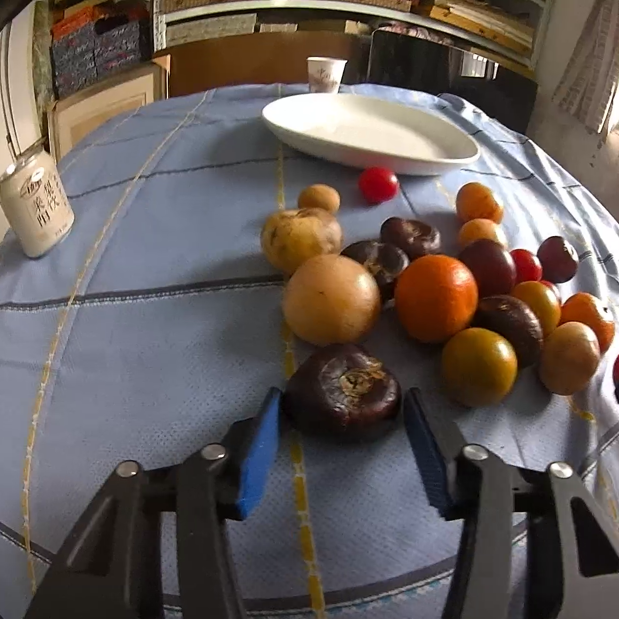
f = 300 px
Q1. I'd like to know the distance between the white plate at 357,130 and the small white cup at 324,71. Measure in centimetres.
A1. 22.1 cm

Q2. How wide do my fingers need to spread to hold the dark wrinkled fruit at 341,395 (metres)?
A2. 0.046 m

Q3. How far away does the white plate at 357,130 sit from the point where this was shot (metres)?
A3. 0.329 m

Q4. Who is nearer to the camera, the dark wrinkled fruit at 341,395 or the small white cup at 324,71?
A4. The dark wrinkled fruit

